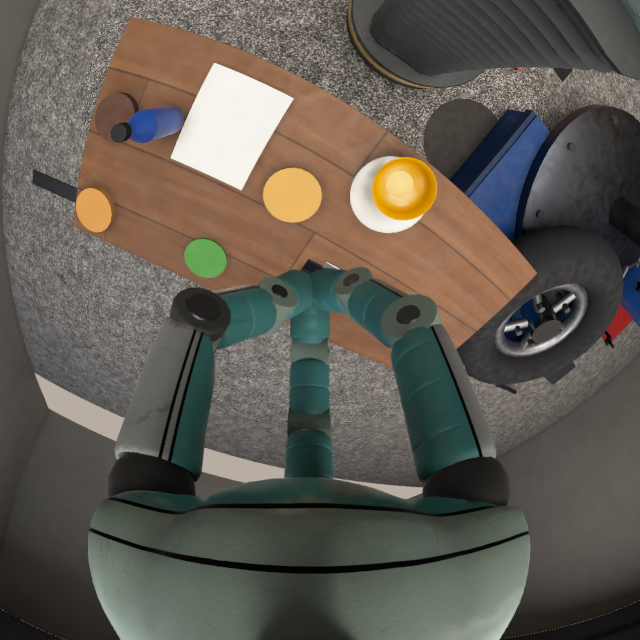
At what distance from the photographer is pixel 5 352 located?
5.279 ft

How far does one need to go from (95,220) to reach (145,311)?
1393mm

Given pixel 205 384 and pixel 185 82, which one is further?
pixel 185 82

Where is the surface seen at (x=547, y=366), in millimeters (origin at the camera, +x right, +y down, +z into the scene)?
(1360, 278, 1394)

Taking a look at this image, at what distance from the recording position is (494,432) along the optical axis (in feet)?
10.178

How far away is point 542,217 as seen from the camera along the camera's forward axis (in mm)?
976

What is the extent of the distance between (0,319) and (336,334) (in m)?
2.818

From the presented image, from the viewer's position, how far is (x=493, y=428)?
3.015 meters

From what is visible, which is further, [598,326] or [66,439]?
[66,439]

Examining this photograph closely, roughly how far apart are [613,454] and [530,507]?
4.635 feet

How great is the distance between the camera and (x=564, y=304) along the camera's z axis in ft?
3.713

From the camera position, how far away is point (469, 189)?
1.039m

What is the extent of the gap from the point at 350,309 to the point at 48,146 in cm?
196.6

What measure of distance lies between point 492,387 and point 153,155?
2904 millimetres

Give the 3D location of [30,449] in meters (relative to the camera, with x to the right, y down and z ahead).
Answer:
(-3.844, 1.720, 2.306)

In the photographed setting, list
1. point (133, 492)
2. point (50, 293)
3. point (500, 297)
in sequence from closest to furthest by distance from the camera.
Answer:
point (133, 492)
point (500, 297)
point (50, 293)

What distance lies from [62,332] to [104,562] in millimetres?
2830

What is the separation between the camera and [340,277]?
0.116m

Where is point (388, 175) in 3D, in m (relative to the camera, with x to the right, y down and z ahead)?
(0.125, -0.263, 0.486)

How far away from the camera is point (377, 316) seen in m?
0.091

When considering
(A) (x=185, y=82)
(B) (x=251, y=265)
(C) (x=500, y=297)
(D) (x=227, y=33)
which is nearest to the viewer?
(A) (x=185, y=82)

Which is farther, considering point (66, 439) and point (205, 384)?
point (66, 439)

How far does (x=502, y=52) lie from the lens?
315 millimetres
